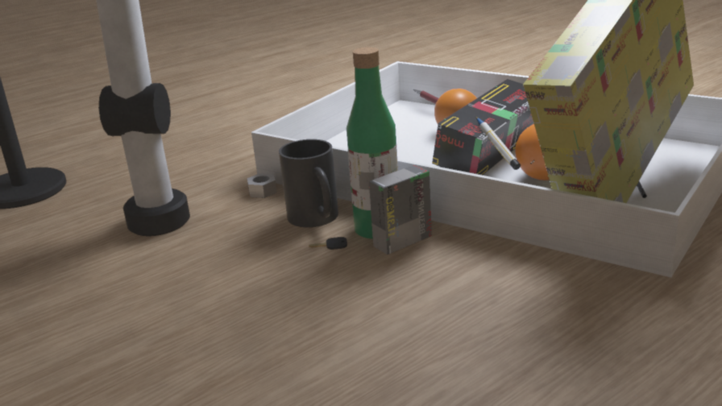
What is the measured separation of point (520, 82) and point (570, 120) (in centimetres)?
48.4

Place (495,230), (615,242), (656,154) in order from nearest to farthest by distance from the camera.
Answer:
(615,242) < (495,230) < (656,154)

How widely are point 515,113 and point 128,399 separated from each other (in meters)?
0.690

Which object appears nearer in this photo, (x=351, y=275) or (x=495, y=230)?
(x=351, y=275)

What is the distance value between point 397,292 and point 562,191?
0.220m

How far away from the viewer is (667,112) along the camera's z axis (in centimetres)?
99.5

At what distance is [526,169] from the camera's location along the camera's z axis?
1046 millimetres

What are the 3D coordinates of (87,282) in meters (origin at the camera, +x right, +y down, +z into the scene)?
(-0.325, 0.094, 0.906)

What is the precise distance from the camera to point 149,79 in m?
0.952

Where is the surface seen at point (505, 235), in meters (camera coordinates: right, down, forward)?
(0.176, 0.040, 0.929)

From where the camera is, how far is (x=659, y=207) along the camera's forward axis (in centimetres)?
96.8

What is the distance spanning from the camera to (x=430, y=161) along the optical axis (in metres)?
1.155

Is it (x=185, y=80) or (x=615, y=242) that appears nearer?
(x=615, y=242)

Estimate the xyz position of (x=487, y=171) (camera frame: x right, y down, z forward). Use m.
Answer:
(0.184, -0.046, 1.107)

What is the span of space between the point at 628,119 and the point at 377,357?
42.1cm

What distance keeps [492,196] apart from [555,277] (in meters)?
0.130

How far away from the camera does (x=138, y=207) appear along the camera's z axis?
1.004m

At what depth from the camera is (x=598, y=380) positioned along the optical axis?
2.241 feet

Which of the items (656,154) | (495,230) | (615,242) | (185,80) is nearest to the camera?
(615,242)

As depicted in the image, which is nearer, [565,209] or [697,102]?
[565,209]

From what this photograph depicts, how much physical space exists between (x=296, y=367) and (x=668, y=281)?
1.342ft

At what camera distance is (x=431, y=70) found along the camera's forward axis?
53.73 inches

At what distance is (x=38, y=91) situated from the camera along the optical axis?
167.3 cm
